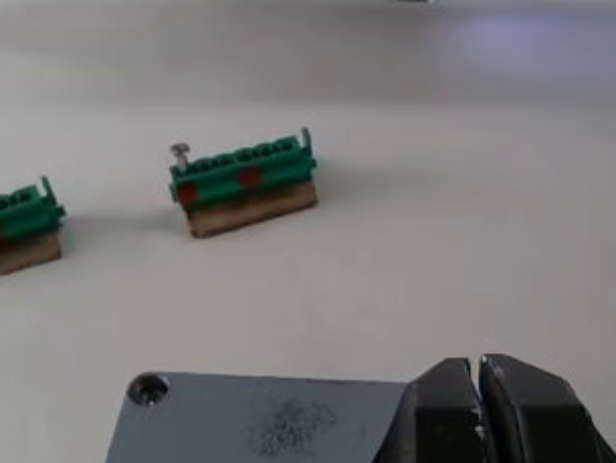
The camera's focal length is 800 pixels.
Input: What is the distance between the camera and pixel (x=417, y=397)?
Output: About 0.078 metres.
Input: What's the camera's distance to pixel (x=3, y=399)?
Output: About 0.236 metres.
Input: Measure how far pixel (x=61, y=263) and pixel (x=190, y=350) are from each other.
Output: About 0.059 metres.
Input: What depth does the camera see pixel (x=61, y=263) at?
Output: About 0.270 metres.
